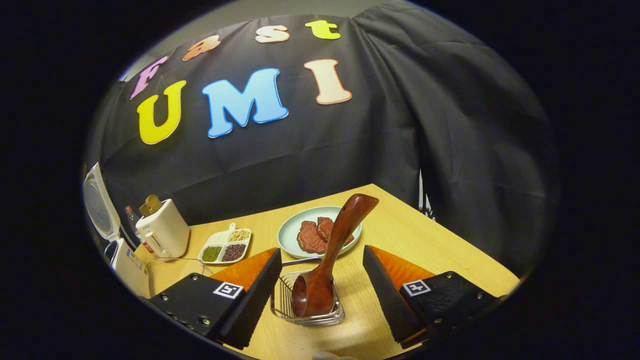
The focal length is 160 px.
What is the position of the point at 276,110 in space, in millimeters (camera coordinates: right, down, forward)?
(-178, -325, 564)

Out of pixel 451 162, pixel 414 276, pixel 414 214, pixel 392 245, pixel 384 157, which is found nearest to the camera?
pixel 414 276

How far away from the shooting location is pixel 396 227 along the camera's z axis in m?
0.326

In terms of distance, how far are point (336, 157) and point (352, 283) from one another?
527 millimetres

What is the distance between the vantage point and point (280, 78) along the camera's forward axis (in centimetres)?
53.0

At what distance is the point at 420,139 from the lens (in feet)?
1.908

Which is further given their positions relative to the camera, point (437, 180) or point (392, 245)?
point (437, 180)

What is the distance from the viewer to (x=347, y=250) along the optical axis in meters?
0.291

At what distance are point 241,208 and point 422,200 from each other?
0.853 metres

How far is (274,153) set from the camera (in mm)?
598

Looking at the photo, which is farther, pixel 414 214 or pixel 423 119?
pixel 423 119

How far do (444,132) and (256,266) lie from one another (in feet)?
2.371

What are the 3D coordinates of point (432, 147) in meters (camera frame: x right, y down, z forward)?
(0.444, -0.162, 0.528)

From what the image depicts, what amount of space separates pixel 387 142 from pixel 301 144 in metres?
0.365

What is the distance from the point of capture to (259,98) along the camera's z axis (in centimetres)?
53.2

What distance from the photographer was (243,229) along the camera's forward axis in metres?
0.411

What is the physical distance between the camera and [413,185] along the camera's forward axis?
2.169 ft
